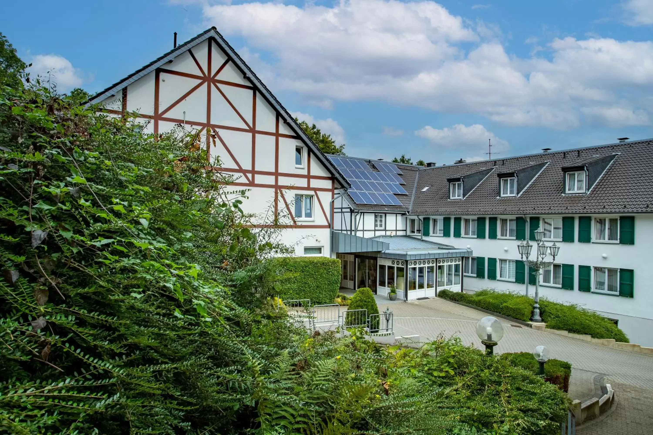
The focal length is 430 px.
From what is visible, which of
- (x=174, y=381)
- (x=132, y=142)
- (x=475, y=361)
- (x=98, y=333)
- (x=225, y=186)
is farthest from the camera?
(x=475, y=361)

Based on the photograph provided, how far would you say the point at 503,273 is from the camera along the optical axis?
26297 mm

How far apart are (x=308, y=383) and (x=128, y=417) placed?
1.08 m

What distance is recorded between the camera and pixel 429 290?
83.8ft

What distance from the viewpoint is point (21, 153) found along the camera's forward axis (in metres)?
1.79

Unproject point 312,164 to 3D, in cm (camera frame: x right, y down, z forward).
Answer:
(-66, -246, 2006)

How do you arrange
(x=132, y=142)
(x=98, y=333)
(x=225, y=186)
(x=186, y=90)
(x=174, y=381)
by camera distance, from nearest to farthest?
(x=98, y=333) → (x=174, y=381) → (x=132, y=142) → (x=225, y=186) → (x=186, y=90)

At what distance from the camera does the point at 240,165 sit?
17.7 metres

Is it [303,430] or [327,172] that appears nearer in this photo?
[303,430]

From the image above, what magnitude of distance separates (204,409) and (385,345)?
14.2 ft

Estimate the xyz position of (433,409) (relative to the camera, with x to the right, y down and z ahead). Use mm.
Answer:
(752, 1350, 3037)

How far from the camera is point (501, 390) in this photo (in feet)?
18.1

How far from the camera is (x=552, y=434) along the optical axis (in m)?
5.46

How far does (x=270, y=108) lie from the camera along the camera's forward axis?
18.8m

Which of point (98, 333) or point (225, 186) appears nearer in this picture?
point (98, 333)

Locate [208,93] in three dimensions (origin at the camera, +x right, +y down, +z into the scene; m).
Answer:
(-4.60, -4.85, 16.88)

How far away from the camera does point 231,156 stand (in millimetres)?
17422

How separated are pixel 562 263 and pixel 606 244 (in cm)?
246

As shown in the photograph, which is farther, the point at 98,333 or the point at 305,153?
the point at 305,153

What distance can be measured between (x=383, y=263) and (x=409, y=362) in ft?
65.3

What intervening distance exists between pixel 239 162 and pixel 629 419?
1479cm

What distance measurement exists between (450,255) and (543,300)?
568 cm

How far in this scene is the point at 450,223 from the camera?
29453 millimetres
